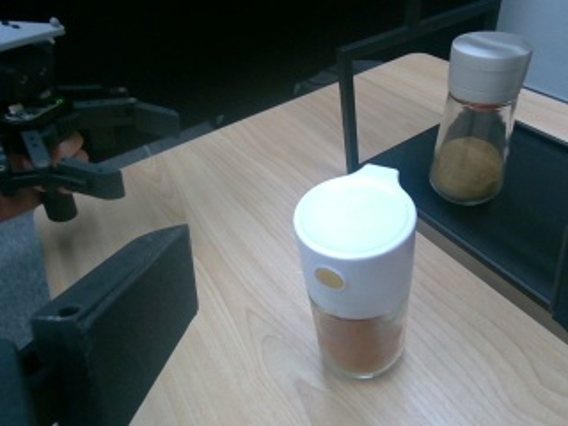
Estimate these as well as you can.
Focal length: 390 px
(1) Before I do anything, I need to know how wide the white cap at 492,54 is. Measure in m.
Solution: 0.058 metres
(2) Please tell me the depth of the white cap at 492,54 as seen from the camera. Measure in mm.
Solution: 295 millimetres
